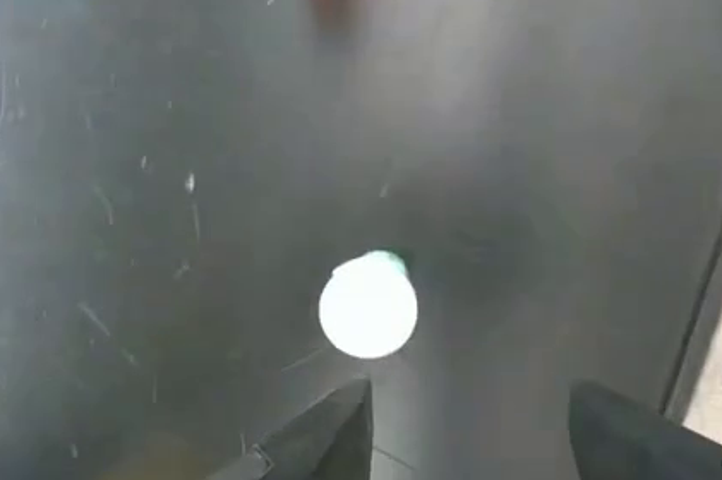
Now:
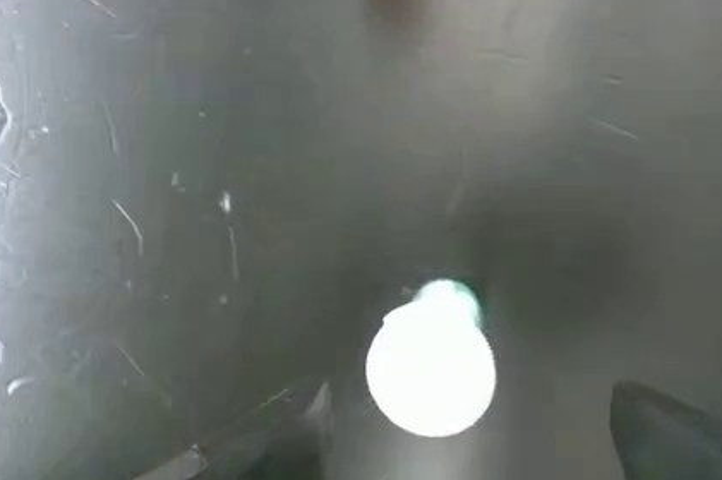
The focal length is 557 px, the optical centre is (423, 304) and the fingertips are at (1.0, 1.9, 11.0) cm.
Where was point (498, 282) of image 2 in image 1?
[422, 256]
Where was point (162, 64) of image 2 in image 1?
[131, 58]
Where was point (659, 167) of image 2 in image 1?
[552, 164]
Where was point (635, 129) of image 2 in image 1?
[534, 127]
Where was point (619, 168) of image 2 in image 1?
[521, 165]
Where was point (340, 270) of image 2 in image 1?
[288, 242]
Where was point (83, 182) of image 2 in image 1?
[56, 161]
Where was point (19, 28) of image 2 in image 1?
[0, 20]
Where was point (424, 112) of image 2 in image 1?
[362, 109]
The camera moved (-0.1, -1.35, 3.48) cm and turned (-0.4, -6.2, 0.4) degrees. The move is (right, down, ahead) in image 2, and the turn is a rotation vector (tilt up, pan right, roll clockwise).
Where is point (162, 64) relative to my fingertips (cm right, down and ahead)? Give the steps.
In image 1: (131, 58)
Lens distortion: small
Corrected for the turn = (131, 58) rotated by (0.4, 6.2, -0.4) degrees = (202, 67)
Disparity in x = 202 - 162 = 40 px
Pixels from centre = 202 - 423 = -221 px
Depth = (focal length · move right - pixels from centre · move ahead) / disparity = (557 · (-0.1) - (-221) · 3.48) / 40 = (-55.7 - (-769.08)) / 40 = 713.38 / 40 = 17.8 cm
Right of the camera = (x - centre x) · depth / focal length = (162 - 423) · 17.8 / 557 = -8.3 cm
Down from the camera = (y - centre y) · depth / focal length = (64 - 304) · 17.8 / 557 = -7.7 cm
Offset = (right, down, depth) - fingertips = (-8.3, -7.7, 17.8) - (1.0, 1.9, 11.0) = (-9.3, -9.6, 6.8) cm
If I closed now, would that point be between the fingertips? no
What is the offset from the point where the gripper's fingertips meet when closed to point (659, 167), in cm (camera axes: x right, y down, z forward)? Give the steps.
In image 1: (552, 164)
Lens distortion: small
Corrected for the turn = (552, 164) rotated by (0.4, 6.2, -0.4) degrees = (617, 154)
Disparity in x = 617 - 659 = -42 px
Pixels from centre = 617 - 423 = 194 px
Depth = (focal length · move right - pixels from centre · move ahead) / disparity = (557 · (-0.1) - 194 · 3.48) / (-42) = (-55.7 - 675.12) / (-42) = -730.82 / (-42) = 17.4 cm
Right of the camera = (x - centre x) · depth / focal length = (659 - 423) · 17.4 / 557 = 7.4 cm
Down from the camera = (y - centre y) · depth / focal length = (167 - 304) · 17.4 / 557 = -4.3 cm
Offset = (right, down, depth) - fingertips = (7.4, -4.3, 17.4) - (1.0, 1.9, 11.0) = (6.4, -6.2, 6.4) cm
If I closed now, would that point be between the fingertips? no
